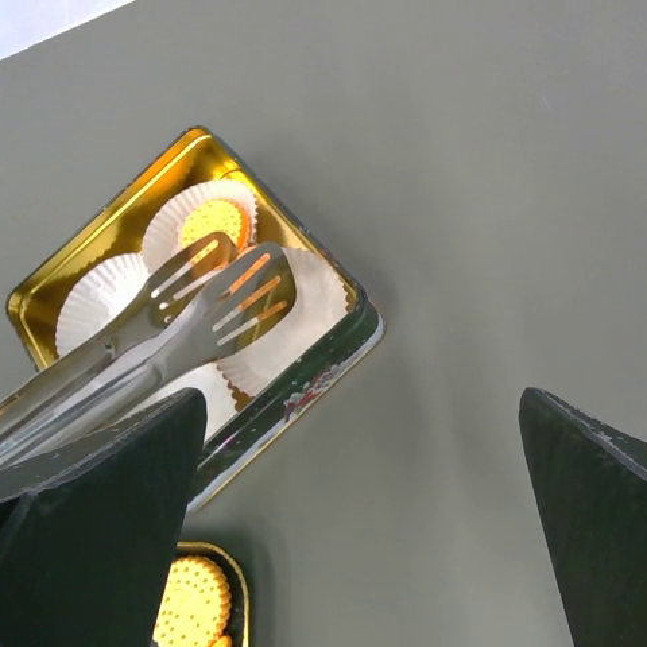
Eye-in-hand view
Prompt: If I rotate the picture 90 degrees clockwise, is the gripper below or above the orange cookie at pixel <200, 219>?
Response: Below.

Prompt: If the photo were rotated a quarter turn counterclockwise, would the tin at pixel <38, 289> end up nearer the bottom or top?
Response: Bottom.

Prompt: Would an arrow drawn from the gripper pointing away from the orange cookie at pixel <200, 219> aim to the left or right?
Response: Right.

